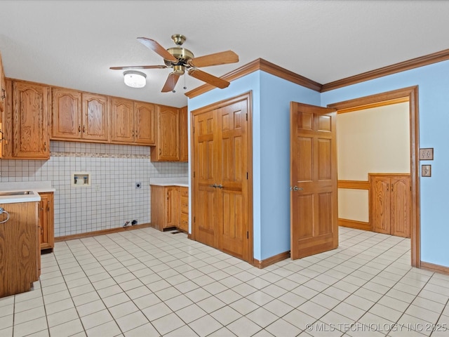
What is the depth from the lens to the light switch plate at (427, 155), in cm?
285.5
